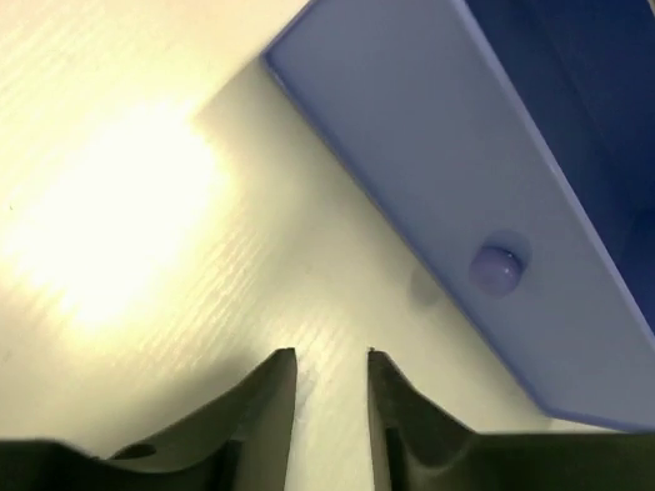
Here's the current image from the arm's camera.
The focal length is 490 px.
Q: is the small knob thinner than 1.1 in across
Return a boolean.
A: true
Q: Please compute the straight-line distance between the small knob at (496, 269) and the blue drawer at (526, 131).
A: 2.3 in
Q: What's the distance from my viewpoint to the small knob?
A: 7.0 in
